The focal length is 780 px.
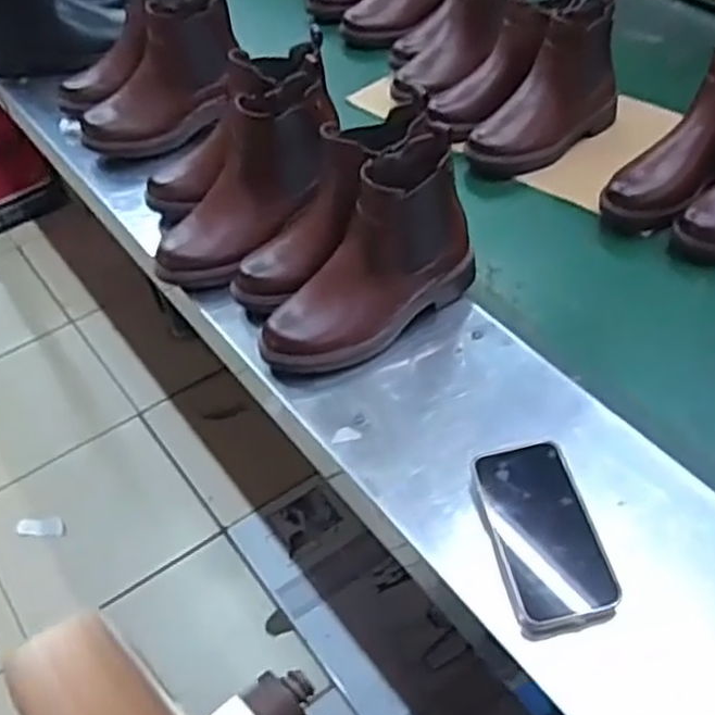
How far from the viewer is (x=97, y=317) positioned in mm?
2073

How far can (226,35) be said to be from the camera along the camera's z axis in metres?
1.08

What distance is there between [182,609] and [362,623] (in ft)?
1.10

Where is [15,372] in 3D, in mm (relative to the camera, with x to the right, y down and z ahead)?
(-822, 45, 1970)

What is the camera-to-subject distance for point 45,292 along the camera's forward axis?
217.6 cm

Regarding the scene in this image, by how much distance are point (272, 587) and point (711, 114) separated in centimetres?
105.7

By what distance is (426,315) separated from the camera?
82.6 centimetres

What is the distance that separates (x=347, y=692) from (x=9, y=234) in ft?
5.58

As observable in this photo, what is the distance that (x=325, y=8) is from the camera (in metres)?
1.39

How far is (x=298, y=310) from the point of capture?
2.513 ft

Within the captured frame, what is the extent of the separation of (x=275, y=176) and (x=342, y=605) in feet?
2.79

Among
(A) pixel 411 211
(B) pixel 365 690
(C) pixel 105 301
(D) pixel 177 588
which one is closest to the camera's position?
(A) pixel 411 211

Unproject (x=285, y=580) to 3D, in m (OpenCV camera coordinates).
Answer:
(-0.134, 0.423, 1.445)

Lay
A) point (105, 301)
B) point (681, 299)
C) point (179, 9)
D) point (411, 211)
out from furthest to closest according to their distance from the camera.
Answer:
point (105, 301) → point (179, 9) → point (681, 299) → point (411, 211)

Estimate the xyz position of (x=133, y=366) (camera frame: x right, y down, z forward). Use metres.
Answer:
(-0.525, 0.030, 1.902)

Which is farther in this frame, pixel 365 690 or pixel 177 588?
pixel 177 588

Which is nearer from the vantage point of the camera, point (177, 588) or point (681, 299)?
point (681, 299)

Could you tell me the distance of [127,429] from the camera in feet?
5.81

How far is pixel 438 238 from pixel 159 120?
49.4 centimetres

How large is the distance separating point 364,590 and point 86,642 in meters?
1.06

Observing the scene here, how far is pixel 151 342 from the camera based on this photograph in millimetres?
1945

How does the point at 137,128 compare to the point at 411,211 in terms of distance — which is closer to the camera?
the point at 411,211

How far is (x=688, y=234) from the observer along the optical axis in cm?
85.7
